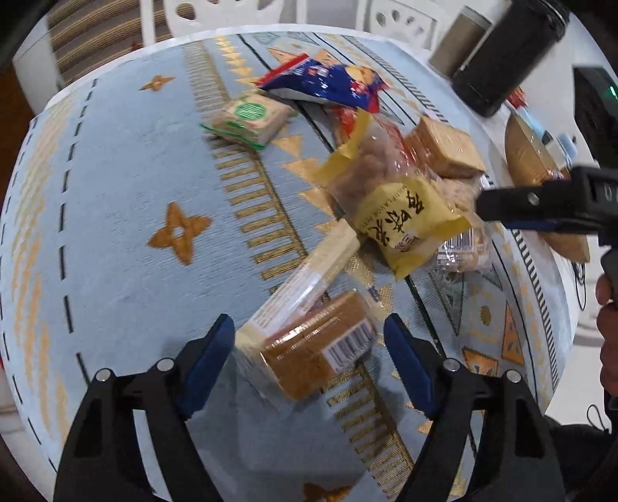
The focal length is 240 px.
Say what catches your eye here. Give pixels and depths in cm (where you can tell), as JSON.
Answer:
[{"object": "yellow nut bag", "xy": [394, 204], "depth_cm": 11.7}, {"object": "patterned blue cloth", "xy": [135, 174], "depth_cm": 13.5}, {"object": "cream wafer bar", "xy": [328, 262], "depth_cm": 14.0}, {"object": "green-white packet", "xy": [251, 118], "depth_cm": 14.9}, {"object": "black canister", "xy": [506, 54]}, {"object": "blue-red bag", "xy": [328, 83], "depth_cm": 15.9}]

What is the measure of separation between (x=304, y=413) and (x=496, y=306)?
0.192 m

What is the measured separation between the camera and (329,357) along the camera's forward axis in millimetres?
107

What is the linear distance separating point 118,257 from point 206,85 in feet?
0.608

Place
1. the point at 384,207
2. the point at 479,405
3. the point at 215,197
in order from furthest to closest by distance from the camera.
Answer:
the point at 215,197 > the point at 384,207 > the point at 479,405

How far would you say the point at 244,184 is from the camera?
0.496ft

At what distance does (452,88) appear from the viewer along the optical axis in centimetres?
32.9

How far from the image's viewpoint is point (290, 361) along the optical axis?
10.3 cm

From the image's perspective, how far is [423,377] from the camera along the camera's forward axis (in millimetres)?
70

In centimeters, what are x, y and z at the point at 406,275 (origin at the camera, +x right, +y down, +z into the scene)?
(6.3, 1.3, 14.5)

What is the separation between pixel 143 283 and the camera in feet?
0.381

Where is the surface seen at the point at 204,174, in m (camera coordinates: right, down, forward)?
(-0.072, -0.056, 0.147)

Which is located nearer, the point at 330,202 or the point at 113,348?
the point at 113,348

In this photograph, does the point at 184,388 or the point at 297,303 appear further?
the point at 297,303

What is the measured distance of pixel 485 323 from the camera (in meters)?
0.160

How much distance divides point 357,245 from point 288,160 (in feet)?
0.260

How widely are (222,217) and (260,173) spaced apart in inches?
1.68

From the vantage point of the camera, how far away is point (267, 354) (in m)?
0.102
